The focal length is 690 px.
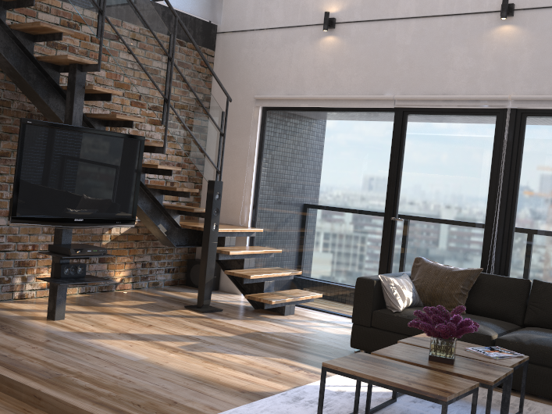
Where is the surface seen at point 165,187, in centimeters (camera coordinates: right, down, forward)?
(-100, -17, 624)

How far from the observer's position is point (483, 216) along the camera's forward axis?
6137 mm

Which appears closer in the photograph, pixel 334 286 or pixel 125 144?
pixel 125 144

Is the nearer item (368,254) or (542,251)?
(542,251)

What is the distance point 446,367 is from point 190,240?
12.6ft

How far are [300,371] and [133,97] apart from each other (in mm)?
3484

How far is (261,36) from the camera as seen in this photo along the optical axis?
24.4 ft

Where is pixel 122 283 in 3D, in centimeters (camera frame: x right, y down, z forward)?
(-156, 77, 696)

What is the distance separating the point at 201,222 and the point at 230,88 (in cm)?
152

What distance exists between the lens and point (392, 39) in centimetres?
658

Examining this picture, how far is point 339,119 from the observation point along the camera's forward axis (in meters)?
6.94

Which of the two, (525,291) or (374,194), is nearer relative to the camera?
(525,291)

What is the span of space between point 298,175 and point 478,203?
1.86 metres

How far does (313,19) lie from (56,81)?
9.33 ft

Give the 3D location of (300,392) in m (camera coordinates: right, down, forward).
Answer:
(0.14, 1.10, 4.14)

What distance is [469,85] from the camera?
615 cm

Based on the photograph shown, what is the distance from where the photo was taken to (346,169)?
6886mm

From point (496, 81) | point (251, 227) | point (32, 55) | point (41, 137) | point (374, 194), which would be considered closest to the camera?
point (41, 137)

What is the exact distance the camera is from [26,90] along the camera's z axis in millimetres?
5304

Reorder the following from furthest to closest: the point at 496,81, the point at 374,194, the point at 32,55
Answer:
the point at 374,194
the point at 496,81
the point at 32,55

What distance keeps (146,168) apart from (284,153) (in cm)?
163

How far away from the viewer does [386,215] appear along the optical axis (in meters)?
6.61

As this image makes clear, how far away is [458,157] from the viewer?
6.28 meters
